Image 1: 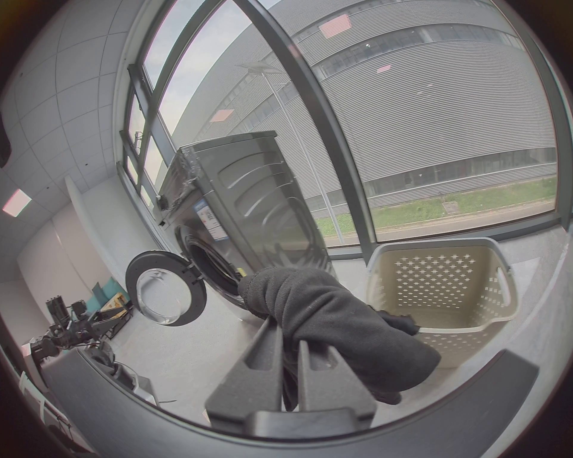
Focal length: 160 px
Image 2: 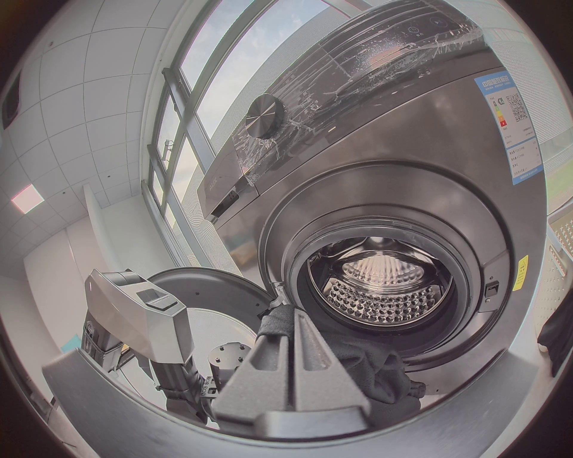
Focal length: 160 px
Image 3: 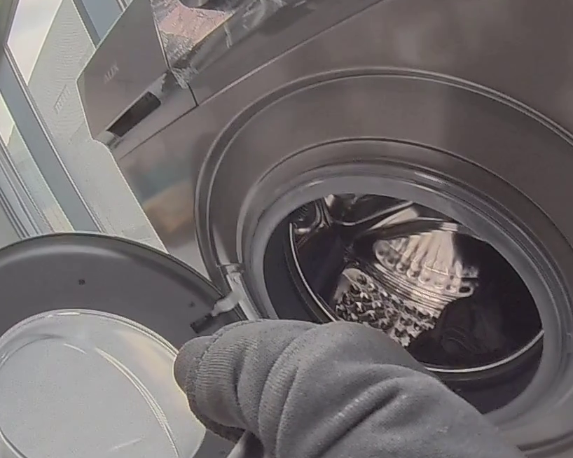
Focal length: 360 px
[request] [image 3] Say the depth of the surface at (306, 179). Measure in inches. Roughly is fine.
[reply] 12 inches
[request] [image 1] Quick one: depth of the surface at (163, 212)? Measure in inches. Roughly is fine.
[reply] 19 inches
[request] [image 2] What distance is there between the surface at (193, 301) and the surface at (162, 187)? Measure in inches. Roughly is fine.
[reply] 113 inches
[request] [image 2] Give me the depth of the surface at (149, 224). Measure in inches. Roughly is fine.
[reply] 110 inches
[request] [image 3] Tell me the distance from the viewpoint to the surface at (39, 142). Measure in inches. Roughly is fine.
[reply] 88 inches
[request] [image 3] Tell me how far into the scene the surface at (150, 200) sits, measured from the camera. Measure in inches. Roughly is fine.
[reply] 18 inches
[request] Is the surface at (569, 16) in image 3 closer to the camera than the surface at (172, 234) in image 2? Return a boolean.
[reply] true
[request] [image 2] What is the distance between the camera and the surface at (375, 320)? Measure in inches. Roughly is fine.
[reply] 13 inches
